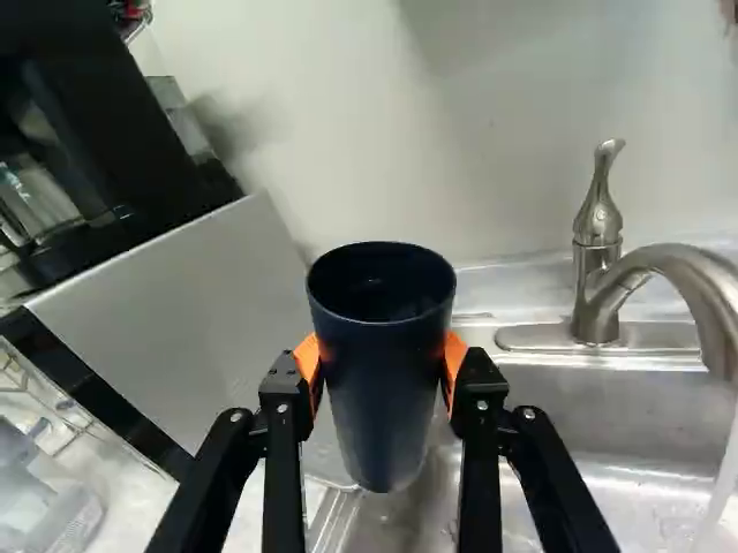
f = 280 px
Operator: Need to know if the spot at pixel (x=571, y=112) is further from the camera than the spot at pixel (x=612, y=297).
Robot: yep
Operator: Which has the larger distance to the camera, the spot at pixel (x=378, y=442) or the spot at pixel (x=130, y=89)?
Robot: the spot at pixel (x=130, y=89)
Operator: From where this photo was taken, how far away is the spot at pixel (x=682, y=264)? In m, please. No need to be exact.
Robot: 0.18 metres
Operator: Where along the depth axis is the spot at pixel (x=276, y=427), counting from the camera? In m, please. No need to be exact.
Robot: 0.11 metres
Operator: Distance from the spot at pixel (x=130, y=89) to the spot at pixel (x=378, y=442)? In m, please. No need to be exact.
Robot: 0.51 metres
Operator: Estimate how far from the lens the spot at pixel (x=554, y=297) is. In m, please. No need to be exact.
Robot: 0.46 metres
